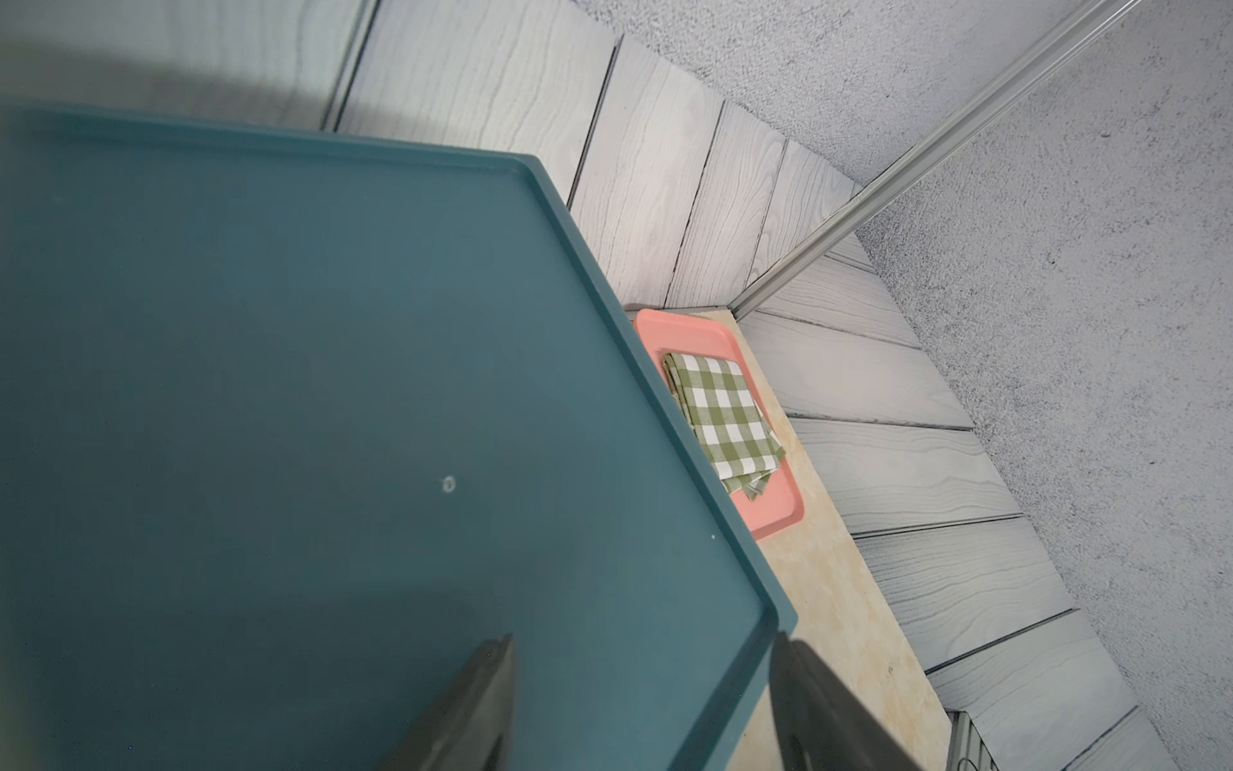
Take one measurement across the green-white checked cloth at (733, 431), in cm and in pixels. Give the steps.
Actual size ≈ 18.6 cm
Edge pixels: (692, 355), (764, 488)
Size in the image = √((764 - 692)² + (488 - 355)²) = 151 px
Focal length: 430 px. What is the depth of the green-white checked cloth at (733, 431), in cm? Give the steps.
Depth = focal length × actual size / size in the image = 430 × 18.6 / 151 = 53.0 cm
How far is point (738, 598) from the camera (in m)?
0.156
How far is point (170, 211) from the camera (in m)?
0.110
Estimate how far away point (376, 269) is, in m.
0.133
